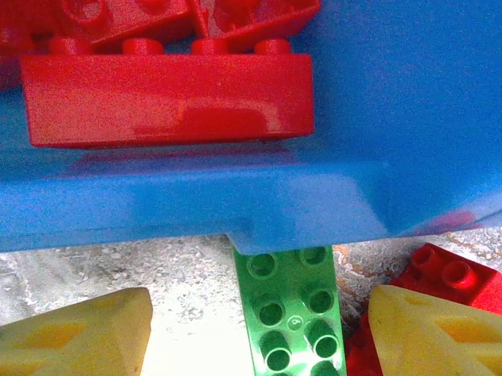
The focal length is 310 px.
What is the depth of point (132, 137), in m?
0.068
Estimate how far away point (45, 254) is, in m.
0.102
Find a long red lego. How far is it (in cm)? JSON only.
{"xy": [165, 98], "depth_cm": 6.8}
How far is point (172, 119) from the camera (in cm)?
6.9
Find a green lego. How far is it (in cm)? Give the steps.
Location: (290, 313)
Edge pixels: (245, 317), (339, 306)
Span in pixels = √((339 - 245)² + (317 - 306)²) = 95 px
Real span ≈ 3.1 cm
Depth = focal length × real span / span in pixels = 310 × 3.1 / 95 = 10.1 cm
